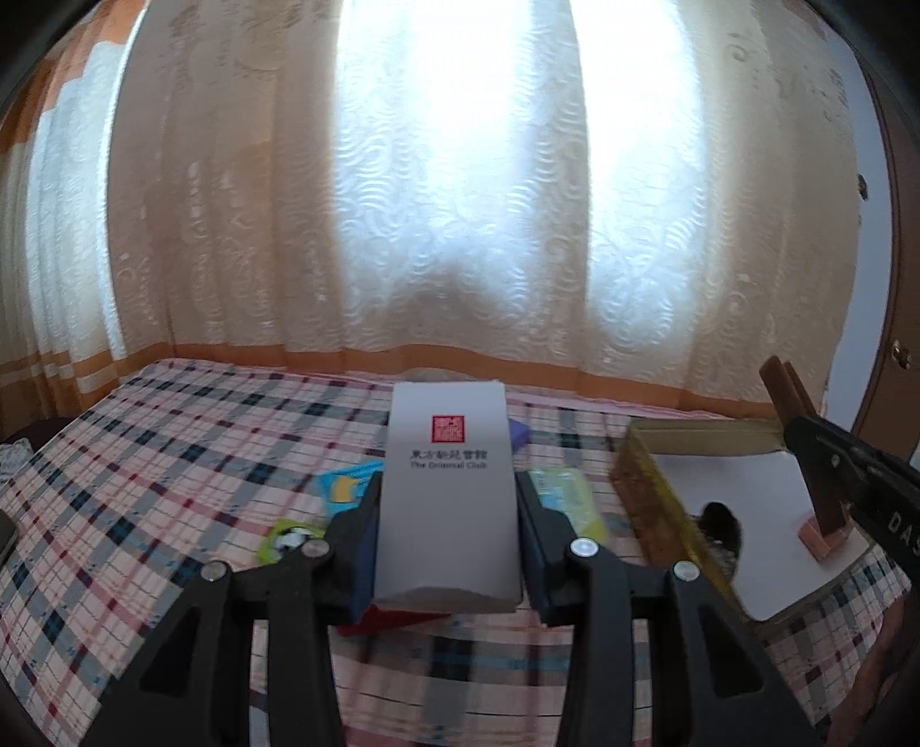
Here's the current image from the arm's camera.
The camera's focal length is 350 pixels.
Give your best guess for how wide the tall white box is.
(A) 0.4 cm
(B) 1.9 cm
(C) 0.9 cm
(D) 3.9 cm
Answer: D
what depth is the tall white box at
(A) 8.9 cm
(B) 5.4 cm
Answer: A
